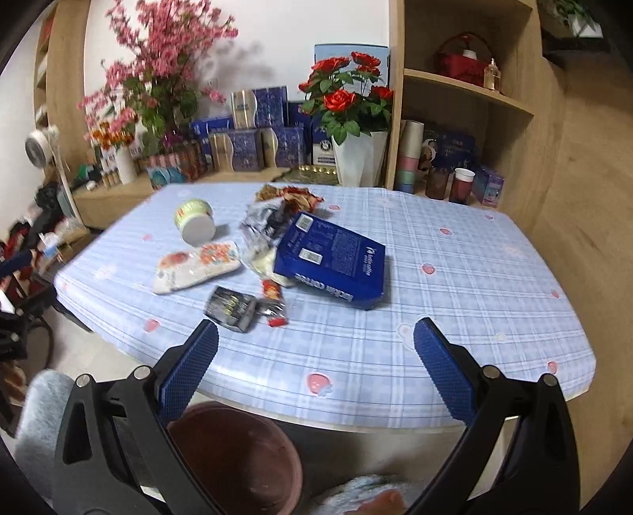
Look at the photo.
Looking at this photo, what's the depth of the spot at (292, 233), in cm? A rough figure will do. Approximately 35 centimeters
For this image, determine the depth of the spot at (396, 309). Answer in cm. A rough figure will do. Approximately 33 centimeters
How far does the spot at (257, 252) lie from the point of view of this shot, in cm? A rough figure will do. Approximately 40 centimeters
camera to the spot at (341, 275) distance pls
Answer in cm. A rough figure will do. Approximately 31 centimeters
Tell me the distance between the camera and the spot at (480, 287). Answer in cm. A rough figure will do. Approximately 36 centimeters
